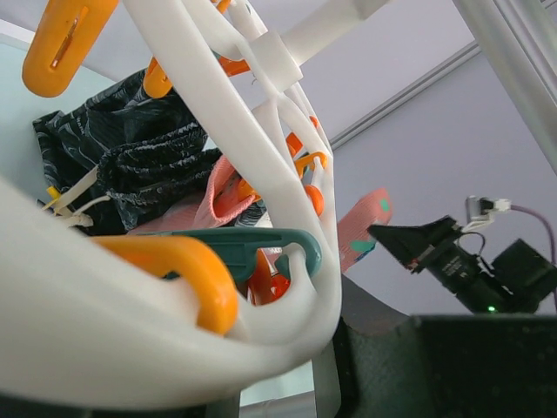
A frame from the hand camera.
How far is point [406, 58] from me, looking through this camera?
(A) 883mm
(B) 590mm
(A) 883mm

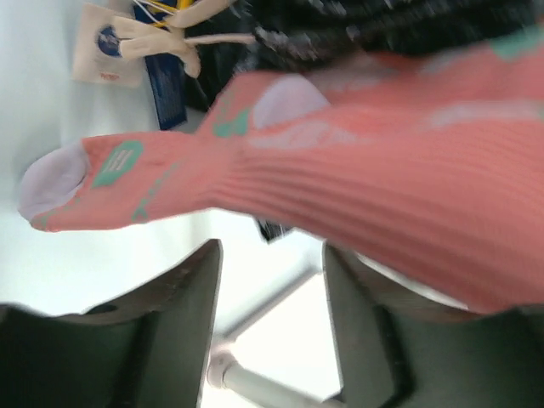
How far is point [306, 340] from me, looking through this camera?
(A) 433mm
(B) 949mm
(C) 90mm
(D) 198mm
(A) 433mm

